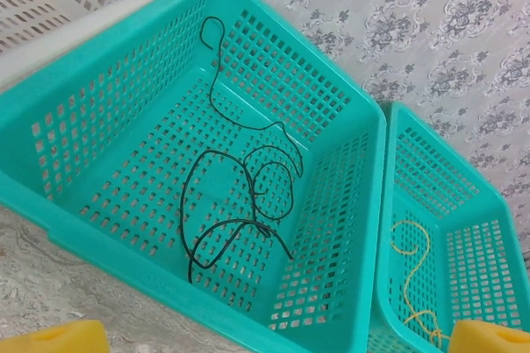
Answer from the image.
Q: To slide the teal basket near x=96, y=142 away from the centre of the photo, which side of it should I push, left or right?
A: right
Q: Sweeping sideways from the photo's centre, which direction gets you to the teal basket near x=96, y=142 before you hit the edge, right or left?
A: left
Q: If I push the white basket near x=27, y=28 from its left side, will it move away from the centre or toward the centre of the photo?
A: toward the centre
